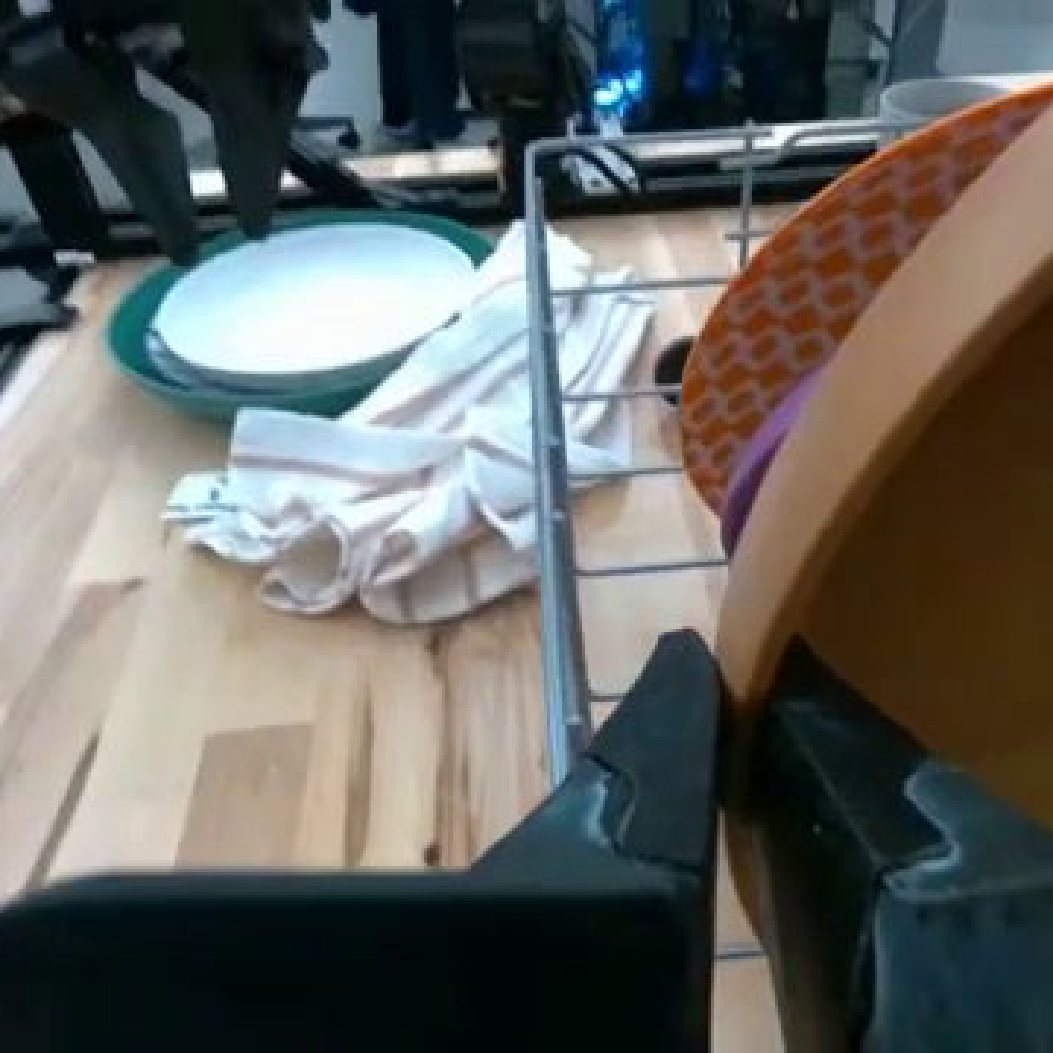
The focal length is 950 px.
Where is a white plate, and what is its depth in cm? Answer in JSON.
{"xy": [320, 296], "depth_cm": 60.4}
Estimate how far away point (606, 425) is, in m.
0.524
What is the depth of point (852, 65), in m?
2.661
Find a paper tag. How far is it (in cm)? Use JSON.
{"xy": [203, 492], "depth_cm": 50.9}
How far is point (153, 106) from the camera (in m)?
0.340
